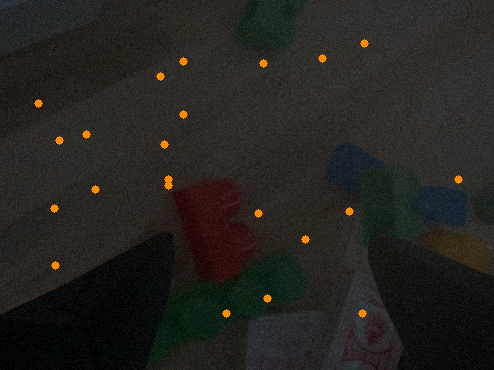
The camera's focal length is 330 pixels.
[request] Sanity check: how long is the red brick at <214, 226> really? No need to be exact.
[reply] 63 mm
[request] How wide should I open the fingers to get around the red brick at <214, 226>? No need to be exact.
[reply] 38 mm
